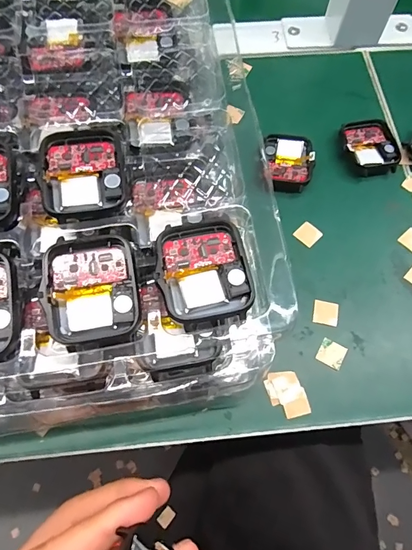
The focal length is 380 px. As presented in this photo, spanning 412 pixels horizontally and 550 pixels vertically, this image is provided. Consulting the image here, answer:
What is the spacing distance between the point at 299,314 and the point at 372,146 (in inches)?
5.69

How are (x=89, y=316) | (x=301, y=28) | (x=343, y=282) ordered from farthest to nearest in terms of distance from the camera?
(x=301, y=28) > (x=343, y=282) > (x=89, y=316)

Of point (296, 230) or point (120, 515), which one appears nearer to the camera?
point (120, 515)

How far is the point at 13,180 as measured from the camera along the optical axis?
0.568 feet

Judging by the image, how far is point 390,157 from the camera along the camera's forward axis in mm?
281

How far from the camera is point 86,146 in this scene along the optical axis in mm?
181

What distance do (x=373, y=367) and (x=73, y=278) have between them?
181 mm

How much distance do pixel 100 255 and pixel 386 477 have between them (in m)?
0.965

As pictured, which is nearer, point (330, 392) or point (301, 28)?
point (330, 392)

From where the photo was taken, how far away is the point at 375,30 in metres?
0.321

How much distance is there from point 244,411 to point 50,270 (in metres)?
0.136

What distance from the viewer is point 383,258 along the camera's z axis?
0.850 ft

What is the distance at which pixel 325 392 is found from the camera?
8.92 inches

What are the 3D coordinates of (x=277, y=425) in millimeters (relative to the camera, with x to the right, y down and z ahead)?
(41, 86, 218)

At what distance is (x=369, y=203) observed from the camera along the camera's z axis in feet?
0.902

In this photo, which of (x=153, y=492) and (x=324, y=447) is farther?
(x=324, y=447)

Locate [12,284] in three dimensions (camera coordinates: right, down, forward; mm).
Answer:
(-79, 4, 156)

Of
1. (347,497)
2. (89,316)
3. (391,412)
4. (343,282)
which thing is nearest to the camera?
(89,316)

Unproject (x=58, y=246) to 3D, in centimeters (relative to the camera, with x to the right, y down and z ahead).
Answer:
(-6.2, -1.2, 16.1)

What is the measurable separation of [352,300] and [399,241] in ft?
0.188

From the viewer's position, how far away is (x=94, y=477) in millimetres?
847

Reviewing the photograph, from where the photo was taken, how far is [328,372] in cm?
23.1

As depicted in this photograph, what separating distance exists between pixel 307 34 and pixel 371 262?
0.220m
